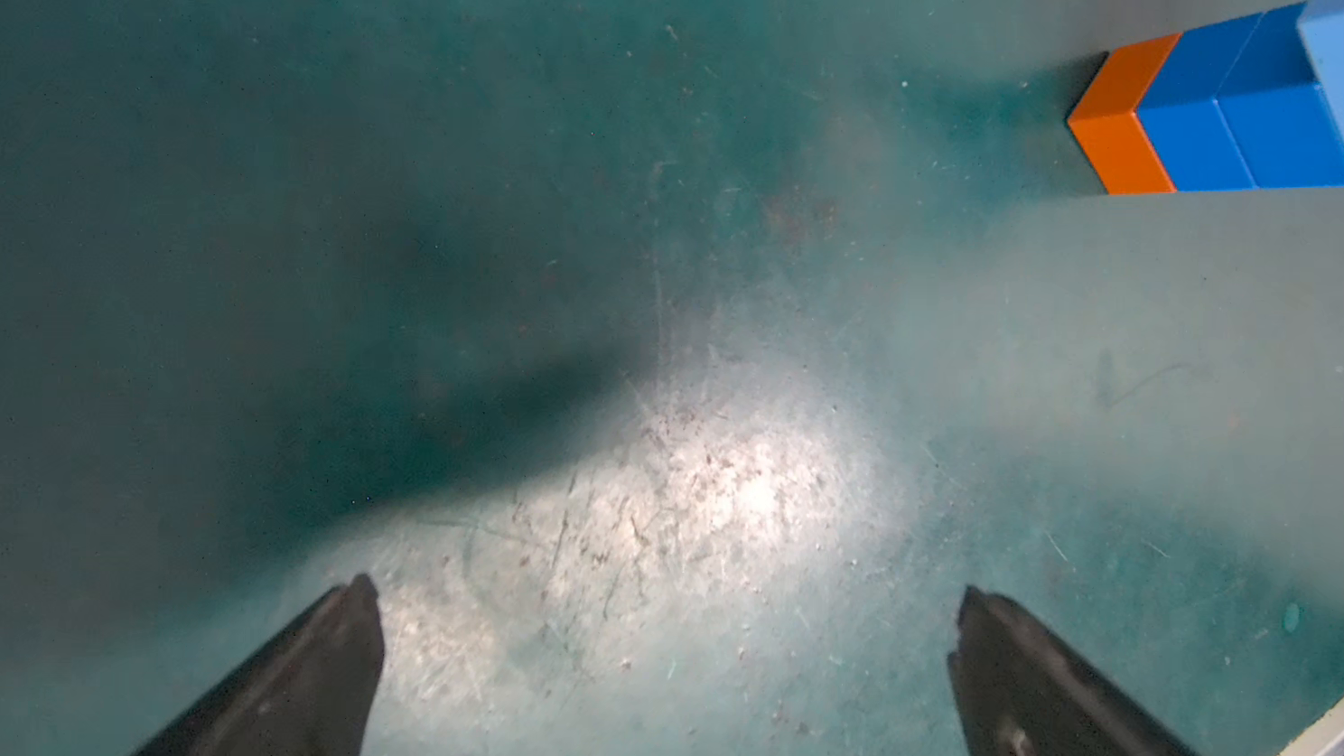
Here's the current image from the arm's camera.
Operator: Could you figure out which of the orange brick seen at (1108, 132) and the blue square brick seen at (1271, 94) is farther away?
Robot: The orange brick
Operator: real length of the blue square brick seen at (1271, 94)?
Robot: 3.7 centimeters
